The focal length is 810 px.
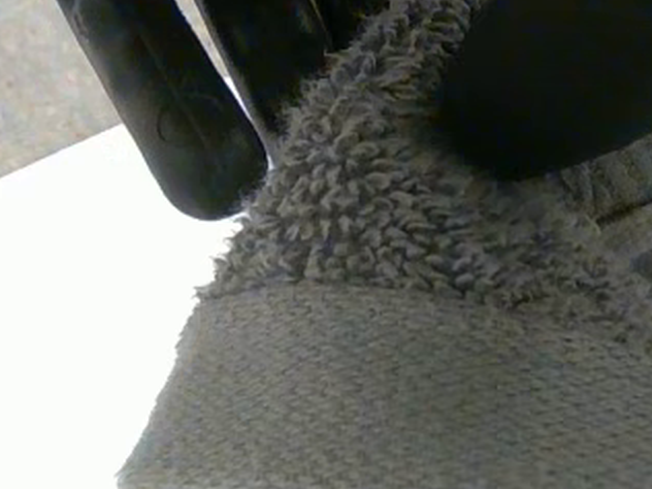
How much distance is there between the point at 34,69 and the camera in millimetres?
705

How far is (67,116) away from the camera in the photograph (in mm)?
726

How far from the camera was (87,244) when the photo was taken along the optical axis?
50.9 centimetres

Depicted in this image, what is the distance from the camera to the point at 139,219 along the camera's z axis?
20.08 inches

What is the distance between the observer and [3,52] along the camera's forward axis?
27.38 inches

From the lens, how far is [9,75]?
0.704m
